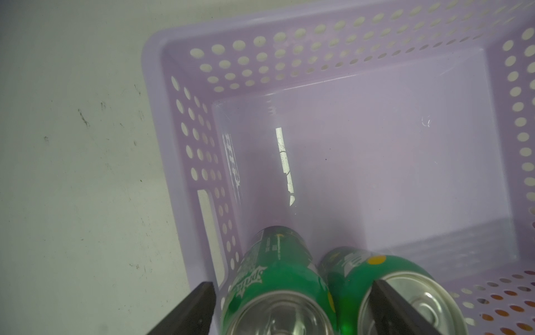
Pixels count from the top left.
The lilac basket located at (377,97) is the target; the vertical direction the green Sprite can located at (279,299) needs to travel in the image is up.
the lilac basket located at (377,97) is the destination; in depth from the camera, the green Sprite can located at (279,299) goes farther
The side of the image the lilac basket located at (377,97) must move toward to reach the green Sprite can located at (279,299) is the left.
